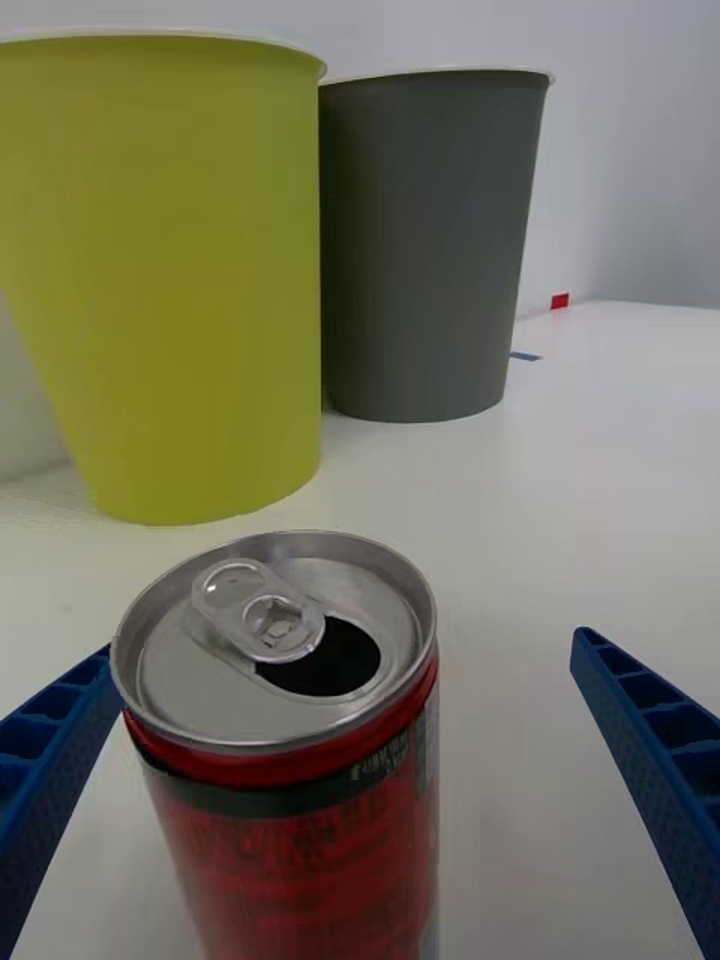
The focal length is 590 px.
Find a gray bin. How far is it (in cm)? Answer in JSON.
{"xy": [426, 207], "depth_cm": 37.7}
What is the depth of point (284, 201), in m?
0.290
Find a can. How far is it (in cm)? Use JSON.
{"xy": [285, 735], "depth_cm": 7.8}
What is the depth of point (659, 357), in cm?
57.2
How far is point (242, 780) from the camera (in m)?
0.078
